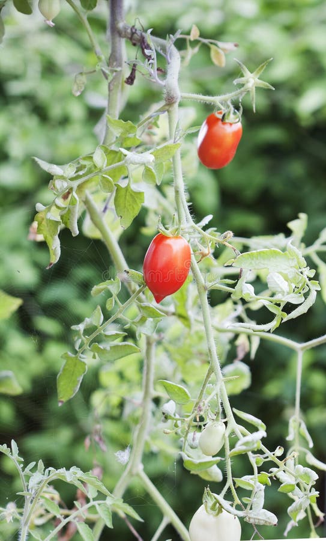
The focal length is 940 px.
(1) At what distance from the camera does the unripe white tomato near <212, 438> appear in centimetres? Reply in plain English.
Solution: Measured from the camera, the unripe white tomato near <212, 438> is 71.6 centimeters away.
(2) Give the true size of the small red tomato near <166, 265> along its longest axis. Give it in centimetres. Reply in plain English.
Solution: End to end, the small red tomato near <166, 265> spans about 5.3 centimeters.
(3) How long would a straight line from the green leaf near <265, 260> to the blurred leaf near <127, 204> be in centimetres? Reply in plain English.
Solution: The segment joining the green leaf near <265, 260> and the blurred leaf near <127, 204> has a length of 12.2 centimeters.
